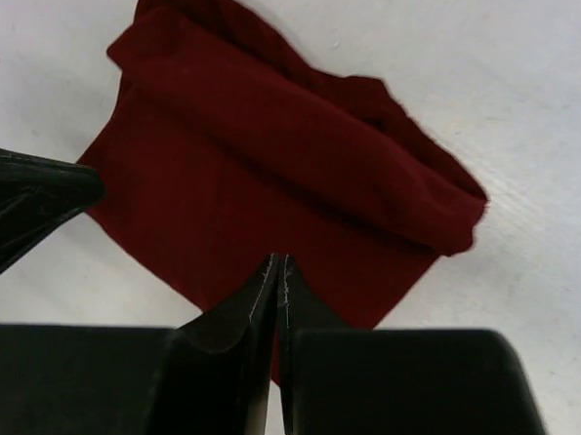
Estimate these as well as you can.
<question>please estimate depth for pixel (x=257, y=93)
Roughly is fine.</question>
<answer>0.21 meters or so.</answer>
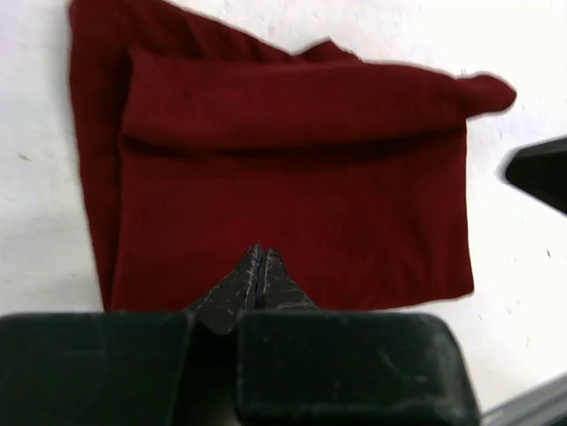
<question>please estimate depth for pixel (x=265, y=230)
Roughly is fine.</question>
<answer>0.22 meters or so.</answer>
